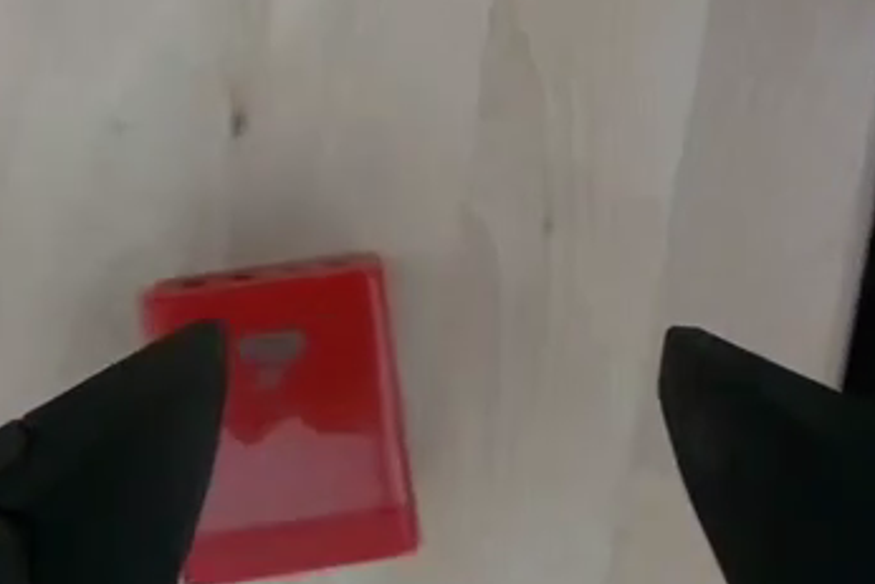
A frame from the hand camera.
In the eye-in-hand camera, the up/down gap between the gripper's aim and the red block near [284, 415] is 2.9 centimeters down.
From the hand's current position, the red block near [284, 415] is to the left.
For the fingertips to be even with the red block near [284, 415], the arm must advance 3.0 centimeters.
